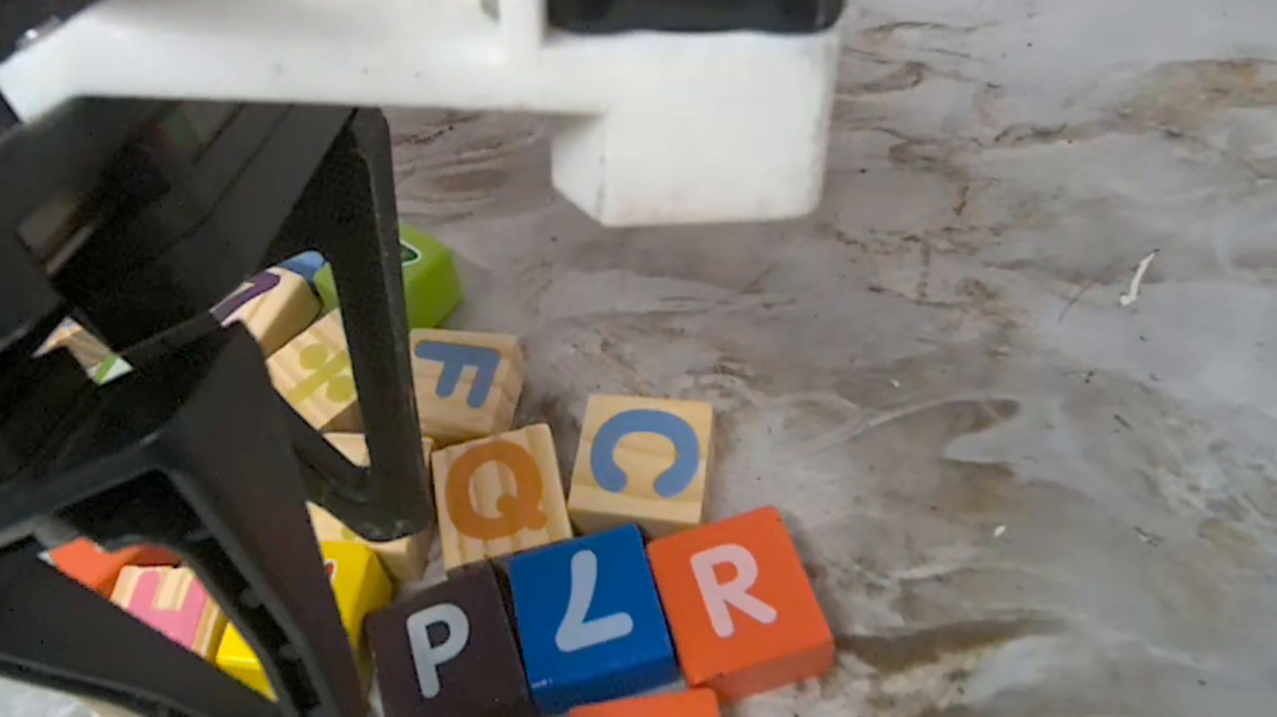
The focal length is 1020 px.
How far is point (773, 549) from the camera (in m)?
0.212
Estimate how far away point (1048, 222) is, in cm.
26.6
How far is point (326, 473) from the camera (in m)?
0.194
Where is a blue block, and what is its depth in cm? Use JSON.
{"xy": [586, 606], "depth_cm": 21.2}
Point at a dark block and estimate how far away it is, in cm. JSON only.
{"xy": [444, 650], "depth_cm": 21.4}
